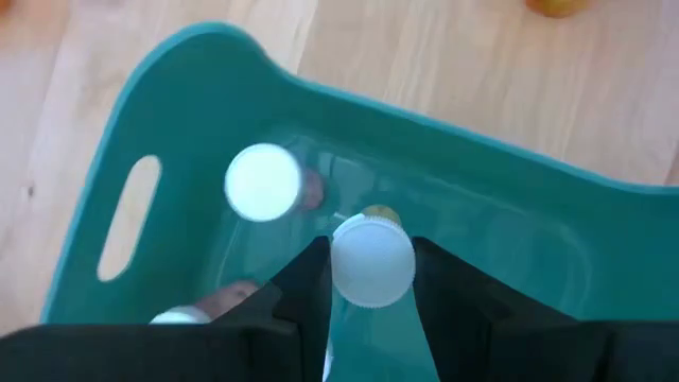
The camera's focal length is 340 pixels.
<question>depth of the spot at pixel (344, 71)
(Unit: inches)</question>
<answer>roughly 7.0 inches</answer>
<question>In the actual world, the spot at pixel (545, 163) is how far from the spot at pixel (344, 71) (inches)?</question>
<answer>roughly 4.2 inches</answer>
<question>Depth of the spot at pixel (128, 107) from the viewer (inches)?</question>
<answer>roughly 4.2 inches</answer>
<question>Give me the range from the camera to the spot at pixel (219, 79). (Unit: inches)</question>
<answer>roughly 4.8 inches</answer>
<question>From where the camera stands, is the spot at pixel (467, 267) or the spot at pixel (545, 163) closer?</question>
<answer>the spot at pixel (467, 267)</answer>
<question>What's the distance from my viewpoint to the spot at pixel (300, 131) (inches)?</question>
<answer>roughly 6.7 inches</answer>
